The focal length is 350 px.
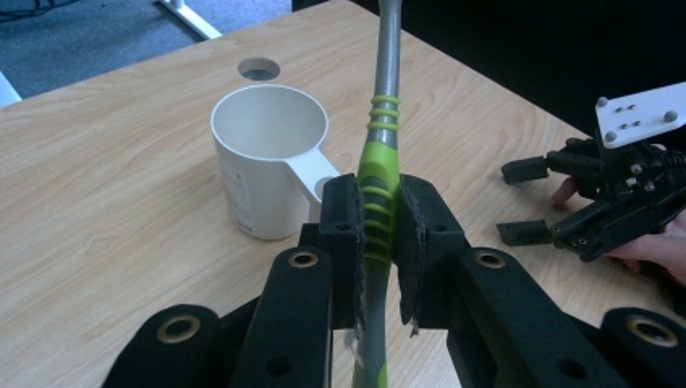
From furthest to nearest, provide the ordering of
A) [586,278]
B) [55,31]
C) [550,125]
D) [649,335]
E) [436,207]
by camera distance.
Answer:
[55,31], [550,125], [586,278], [436,207], [649,335]

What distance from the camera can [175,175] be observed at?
0.307 m

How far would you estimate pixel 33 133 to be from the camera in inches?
12.18

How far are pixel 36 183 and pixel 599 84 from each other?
1298 mm

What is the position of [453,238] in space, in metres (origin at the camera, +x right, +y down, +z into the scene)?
(0.024, 0.010, 0.078)

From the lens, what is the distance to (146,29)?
60.38 inches

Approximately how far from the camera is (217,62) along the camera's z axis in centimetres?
41.7

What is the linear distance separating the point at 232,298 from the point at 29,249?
0.147 m

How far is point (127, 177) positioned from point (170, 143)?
1.99 inches

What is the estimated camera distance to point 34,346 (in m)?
0.212

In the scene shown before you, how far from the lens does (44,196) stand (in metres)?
0.274

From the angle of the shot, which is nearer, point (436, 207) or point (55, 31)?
point (436, 207)

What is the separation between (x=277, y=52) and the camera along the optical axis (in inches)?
17.76

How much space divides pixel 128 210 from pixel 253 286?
0.394 ft

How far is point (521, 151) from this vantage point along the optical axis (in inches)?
16.21

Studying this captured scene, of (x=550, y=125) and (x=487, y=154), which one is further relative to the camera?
(x=550, y=125)

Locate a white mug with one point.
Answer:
(264, 159)

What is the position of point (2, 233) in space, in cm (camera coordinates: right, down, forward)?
(-24.4, 2.8, 25.0)
